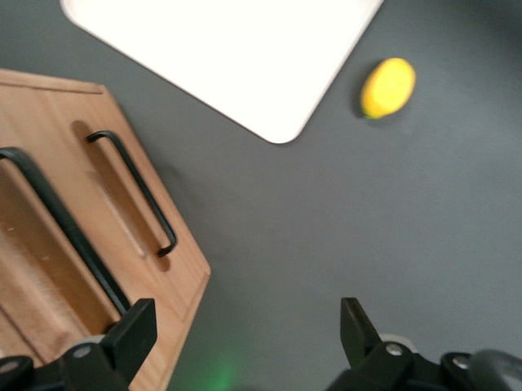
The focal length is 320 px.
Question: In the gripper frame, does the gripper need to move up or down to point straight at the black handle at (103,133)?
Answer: up

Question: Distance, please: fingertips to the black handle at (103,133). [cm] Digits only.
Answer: 30

